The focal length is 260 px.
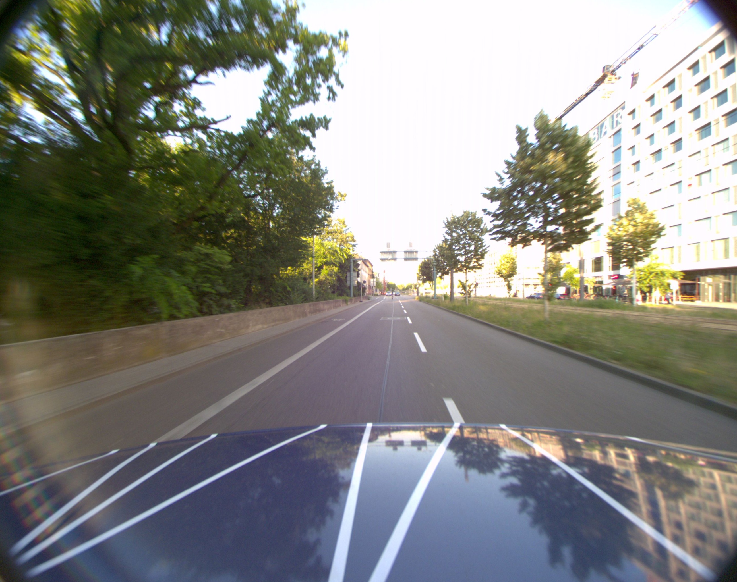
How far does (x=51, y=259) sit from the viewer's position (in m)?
4.79

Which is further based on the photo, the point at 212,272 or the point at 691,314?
the point at 691,314

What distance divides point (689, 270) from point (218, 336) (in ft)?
178

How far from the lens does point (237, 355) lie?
7.11 m

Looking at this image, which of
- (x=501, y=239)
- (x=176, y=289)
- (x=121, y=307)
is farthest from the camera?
(x=501, y=239)

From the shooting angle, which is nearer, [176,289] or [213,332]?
[176,289]

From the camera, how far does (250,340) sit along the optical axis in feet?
29.3

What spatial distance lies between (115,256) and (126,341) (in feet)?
6.58

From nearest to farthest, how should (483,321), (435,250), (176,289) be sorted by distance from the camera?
(176,289) → (483,321) → (435,250)

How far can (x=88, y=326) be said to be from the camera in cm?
551

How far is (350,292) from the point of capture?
35.8m

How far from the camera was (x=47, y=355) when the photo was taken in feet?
13.0

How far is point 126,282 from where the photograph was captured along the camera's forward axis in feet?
19.8

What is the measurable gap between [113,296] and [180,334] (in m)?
1.53

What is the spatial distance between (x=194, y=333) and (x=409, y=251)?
2975 cm

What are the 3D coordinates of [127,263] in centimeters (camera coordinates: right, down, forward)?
(-582, -73, 622)

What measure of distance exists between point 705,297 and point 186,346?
54.3 m

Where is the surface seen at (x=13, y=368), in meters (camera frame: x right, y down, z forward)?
(-4.97, 1.04, 3.61)

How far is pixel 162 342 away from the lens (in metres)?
5.93

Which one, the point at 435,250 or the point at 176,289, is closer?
the point at 176,289

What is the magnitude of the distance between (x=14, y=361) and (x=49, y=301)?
1860 mm

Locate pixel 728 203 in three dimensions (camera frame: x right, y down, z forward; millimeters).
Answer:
(40087, -10097, 28926)

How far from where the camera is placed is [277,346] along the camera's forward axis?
27.7 feet
